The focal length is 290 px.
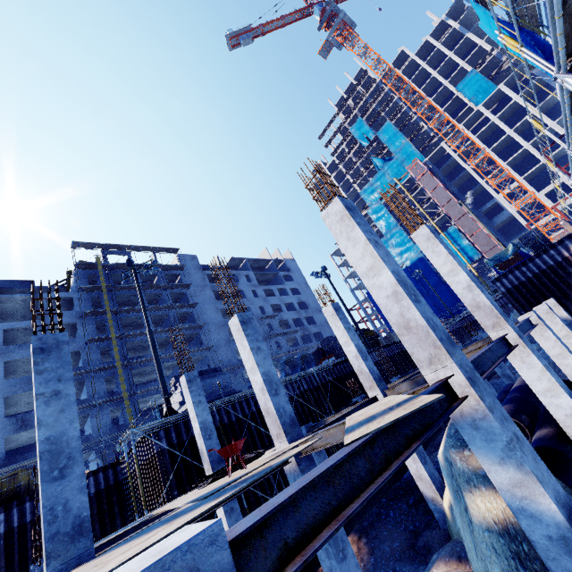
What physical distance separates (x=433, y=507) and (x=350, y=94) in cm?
9153

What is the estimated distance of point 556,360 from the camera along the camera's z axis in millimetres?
11164

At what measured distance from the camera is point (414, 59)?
67.7m

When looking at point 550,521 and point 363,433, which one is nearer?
point 363,433

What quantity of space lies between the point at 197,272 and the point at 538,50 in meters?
50.3

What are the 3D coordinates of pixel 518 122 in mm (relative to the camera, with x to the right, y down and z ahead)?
(40958, -28694, 50312)

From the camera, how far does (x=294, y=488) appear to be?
90.3 inches

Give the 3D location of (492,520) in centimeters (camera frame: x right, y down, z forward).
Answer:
(402, 458, 558)

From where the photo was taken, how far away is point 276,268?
2734 inches

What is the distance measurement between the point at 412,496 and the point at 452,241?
182 feet

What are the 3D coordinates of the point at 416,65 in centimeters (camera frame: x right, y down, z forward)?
(3152, -5339, 6931)

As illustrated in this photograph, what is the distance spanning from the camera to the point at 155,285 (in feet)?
150

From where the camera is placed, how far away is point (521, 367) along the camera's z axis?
8023mm

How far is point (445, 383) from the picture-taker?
471 centimetres

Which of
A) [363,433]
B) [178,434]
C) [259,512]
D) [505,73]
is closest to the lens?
[259,512]

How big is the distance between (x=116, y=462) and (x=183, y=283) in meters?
32.6

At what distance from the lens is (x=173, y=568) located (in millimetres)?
1463

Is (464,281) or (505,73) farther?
(505,73)

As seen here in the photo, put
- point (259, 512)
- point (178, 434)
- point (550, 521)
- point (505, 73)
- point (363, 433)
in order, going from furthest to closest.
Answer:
point (505, 73) → point (178, 434) → point (550, 521) → point (363, 433) → point (259, 512)

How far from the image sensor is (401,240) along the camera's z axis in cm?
6381

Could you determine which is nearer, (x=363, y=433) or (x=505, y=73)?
(x=363, y=433)

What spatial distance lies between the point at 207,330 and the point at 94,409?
1876cm

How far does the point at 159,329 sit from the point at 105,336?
669cm
